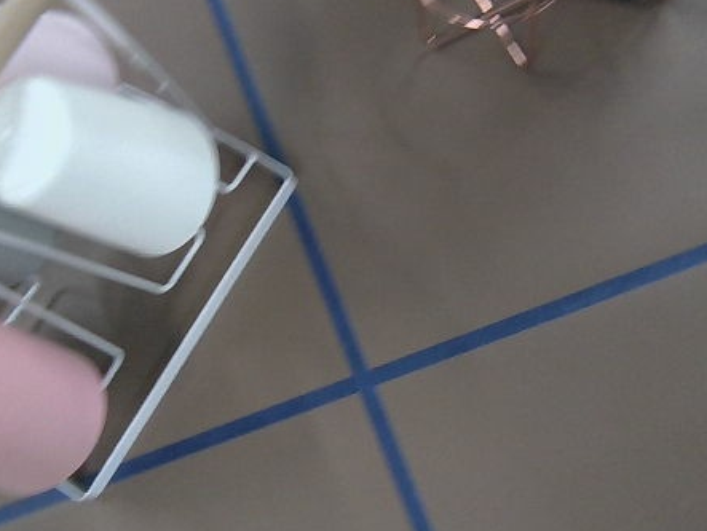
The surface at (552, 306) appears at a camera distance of 392 millimeters.
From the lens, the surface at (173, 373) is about 400 millimeters away.
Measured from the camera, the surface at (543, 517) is 360 millimeters away.
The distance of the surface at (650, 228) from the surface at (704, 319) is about 55 millimeters.
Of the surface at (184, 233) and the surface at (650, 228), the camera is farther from the surface at (650, 228).
